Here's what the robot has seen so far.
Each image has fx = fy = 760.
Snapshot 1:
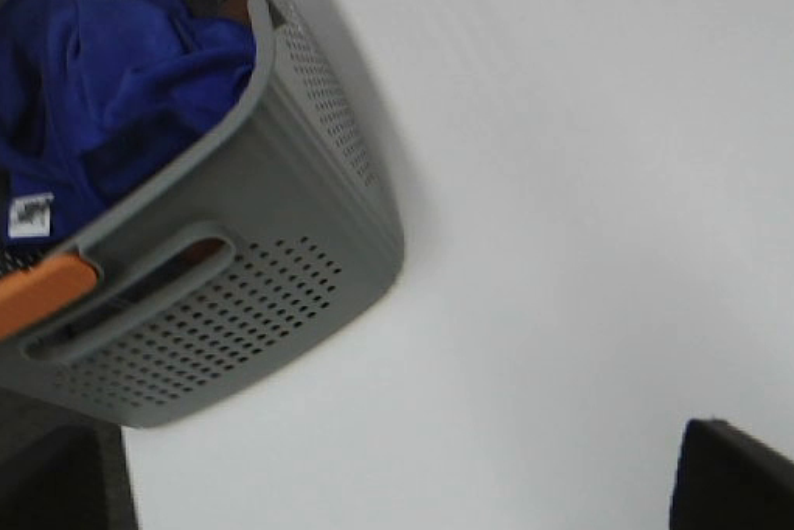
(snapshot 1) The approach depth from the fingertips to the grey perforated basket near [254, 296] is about twenty-nine centimetres.
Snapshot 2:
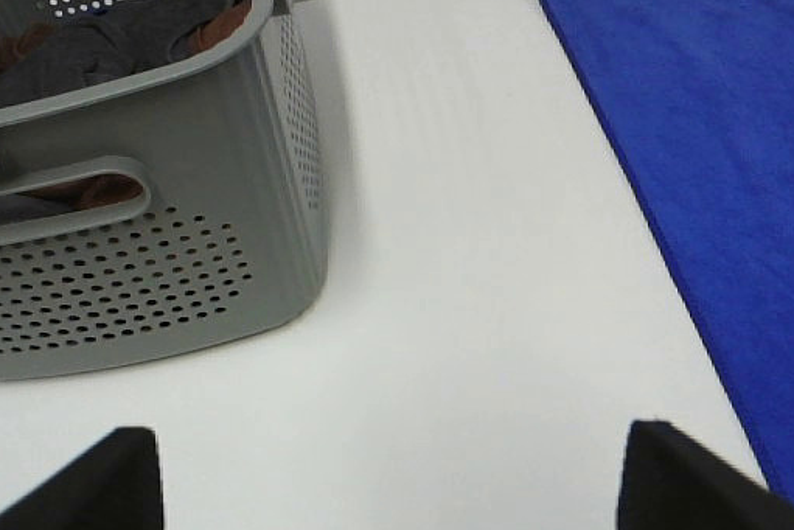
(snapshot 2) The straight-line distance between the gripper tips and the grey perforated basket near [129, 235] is twenty-eight centimetres.
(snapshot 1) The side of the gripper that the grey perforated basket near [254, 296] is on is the left.
